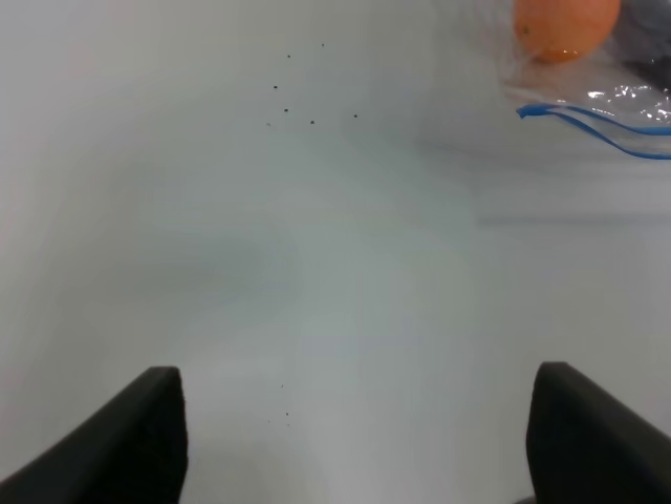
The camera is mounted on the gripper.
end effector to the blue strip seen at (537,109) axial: 392 mm
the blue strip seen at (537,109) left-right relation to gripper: right
